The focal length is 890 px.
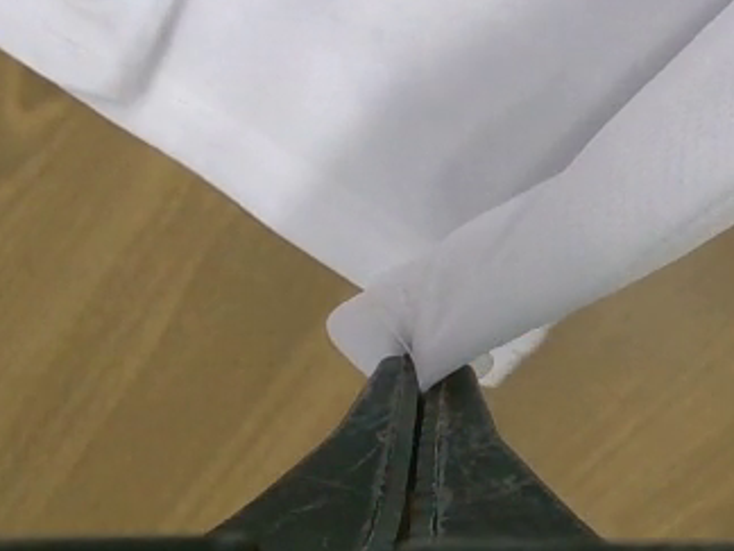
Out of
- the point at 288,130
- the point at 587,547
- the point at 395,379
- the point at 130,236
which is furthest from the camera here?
the point at 130,236

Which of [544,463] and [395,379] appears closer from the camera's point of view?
[395,379]

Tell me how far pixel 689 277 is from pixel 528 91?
0.195ft

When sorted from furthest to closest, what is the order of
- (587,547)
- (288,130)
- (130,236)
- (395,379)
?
(130,236) → (288,130) → (395,379) → (587,547)

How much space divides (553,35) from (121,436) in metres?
0.167

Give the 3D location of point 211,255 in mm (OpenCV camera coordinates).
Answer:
(-39, -5, 233)

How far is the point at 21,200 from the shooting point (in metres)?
0.238

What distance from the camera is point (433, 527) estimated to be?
0.258 feet

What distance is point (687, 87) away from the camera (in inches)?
7.15

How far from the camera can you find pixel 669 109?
0.599ft

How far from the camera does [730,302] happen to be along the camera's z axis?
0.207 metres

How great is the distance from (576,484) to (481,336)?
0.107 m

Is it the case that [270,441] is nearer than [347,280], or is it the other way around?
[347,280]

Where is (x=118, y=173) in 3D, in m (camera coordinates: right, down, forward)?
(-0.061, -0.025, 0.229)

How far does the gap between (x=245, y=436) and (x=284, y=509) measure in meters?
0.174

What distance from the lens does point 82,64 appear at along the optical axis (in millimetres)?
218

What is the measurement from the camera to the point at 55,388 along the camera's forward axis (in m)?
0.263

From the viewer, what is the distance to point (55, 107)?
0.225m

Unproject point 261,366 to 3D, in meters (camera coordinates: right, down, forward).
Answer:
(-0.028, 0.025, 0.244)

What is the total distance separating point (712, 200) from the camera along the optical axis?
0.174m

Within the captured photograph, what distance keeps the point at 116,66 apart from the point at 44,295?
7.0 centimetres

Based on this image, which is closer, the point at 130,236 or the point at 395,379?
the point at 395,379
